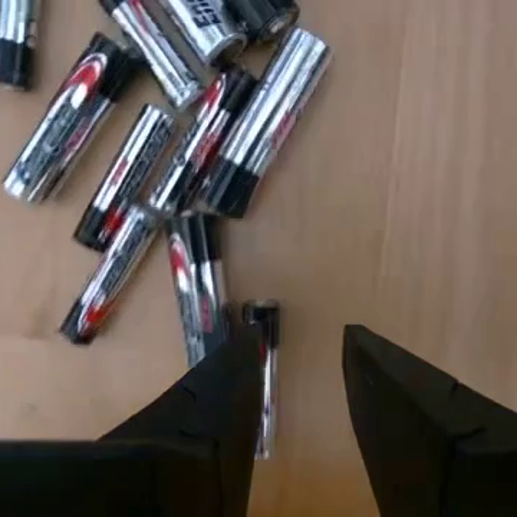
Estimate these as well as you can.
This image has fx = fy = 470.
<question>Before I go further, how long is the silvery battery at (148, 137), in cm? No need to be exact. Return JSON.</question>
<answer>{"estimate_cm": 4}</answer>
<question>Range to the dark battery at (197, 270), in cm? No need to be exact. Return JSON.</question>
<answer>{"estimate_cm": 12}</answer>
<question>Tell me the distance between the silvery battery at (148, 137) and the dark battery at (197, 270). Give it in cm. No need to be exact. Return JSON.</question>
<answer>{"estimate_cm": 4}</answer>
